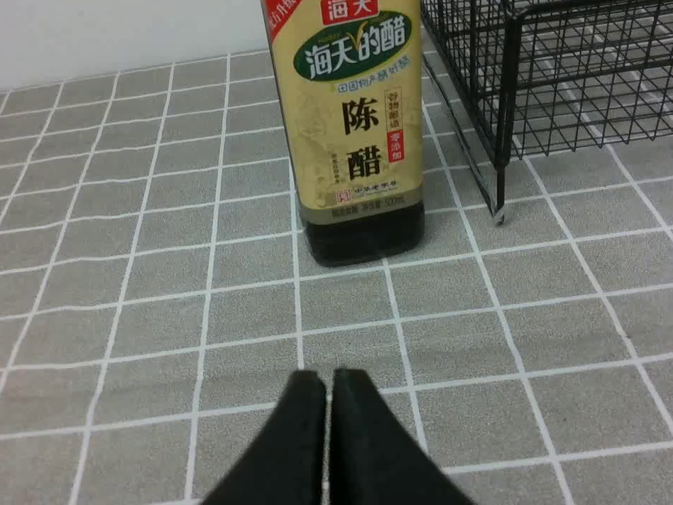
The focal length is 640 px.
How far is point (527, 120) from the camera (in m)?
0.42
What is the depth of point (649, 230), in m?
0.34
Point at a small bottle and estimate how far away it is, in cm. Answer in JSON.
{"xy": [343, 37], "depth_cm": 25.9}
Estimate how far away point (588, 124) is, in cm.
40.9
